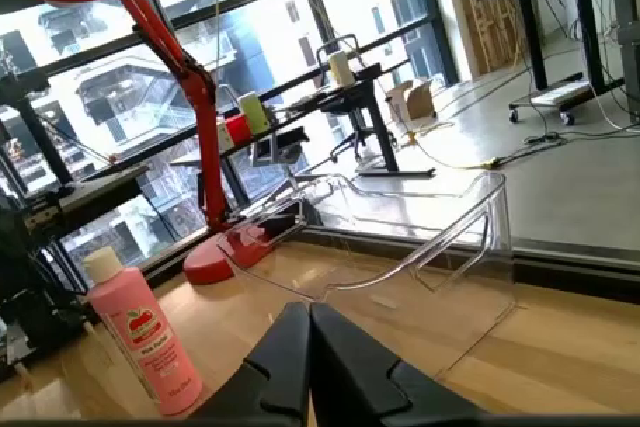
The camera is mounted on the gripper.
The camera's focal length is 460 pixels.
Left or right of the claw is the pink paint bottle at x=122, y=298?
Left
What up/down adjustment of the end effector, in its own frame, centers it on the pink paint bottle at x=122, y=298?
Down by 0.123 m
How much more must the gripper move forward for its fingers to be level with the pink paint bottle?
Around 0.244 m
